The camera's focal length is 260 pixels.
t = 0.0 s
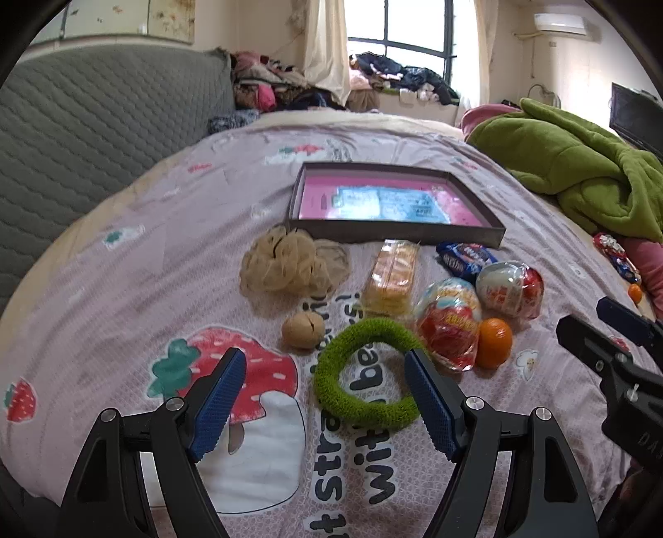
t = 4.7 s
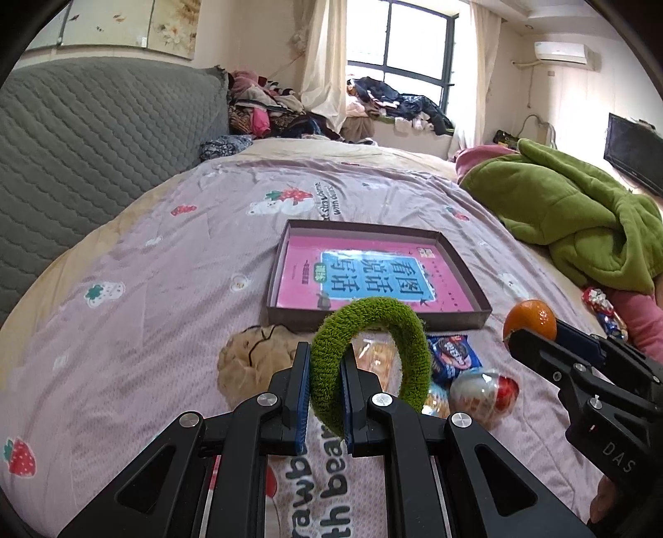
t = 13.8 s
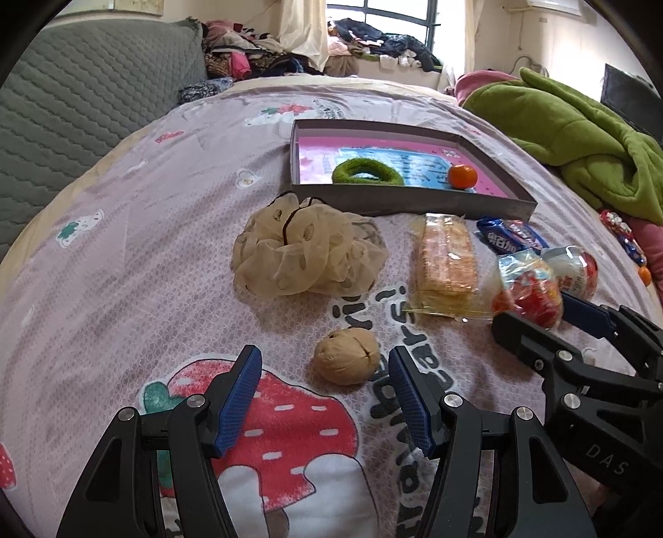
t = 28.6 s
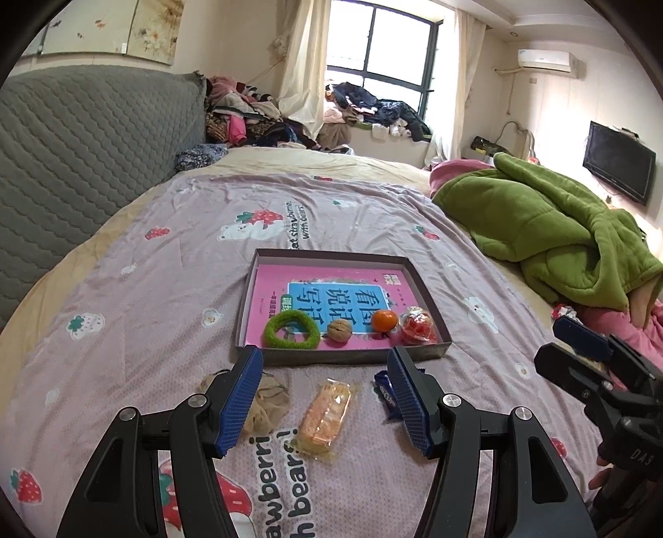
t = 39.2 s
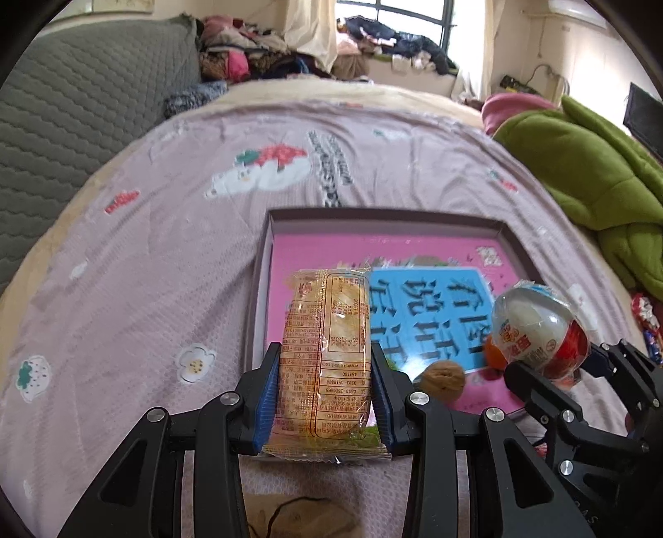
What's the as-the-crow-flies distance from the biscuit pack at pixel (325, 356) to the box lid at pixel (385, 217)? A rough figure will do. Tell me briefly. Roughly 21cm in a straight line.
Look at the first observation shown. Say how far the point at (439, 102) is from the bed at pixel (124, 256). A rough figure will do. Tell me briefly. 317cm or so.
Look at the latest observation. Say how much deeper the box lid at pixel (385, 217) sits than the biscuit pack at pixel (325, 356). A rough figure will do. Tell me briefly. The box lid at pixel (385, 217) is 17cm farther back.
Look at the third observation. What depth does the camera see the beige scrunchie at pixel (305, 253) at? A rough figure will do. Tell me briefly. It's roughly 13cm from the lens.
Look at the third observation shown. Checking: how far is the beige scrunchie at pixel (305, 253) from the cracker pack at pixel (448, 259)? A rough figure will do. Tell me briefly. My estimate is 9cm.
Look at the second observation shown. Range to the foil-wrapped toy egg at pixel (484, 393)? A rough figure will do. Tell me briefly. I'd estimate 18cm.
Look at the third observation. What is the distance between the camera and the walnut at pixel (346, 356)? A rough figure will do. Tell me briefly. The depth is 11cm.
